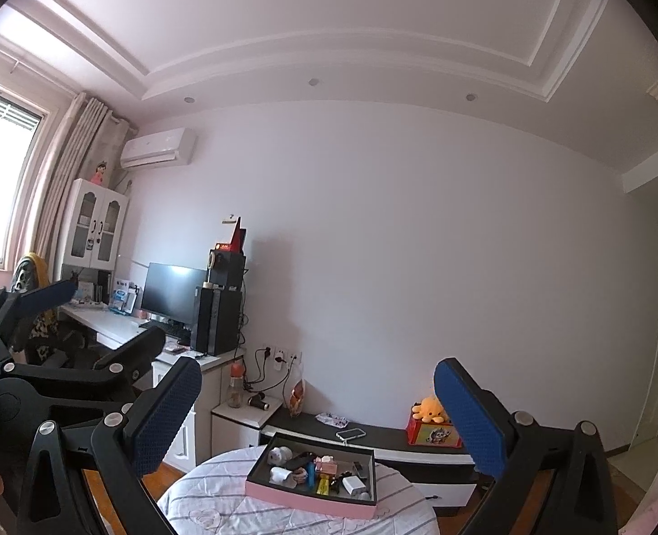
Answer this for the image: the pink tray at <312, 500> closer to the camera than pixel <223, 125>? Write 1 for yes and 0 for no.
1
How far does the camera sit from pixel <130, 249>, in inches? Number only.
76.6
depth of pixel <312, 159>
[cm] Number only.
178.2
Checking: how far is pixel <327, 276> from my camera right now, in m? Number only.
1.658
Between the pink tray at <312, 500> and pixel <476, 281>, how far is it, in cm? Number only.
150.0
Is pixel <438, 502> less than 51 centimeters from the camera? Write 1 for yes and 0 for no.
0
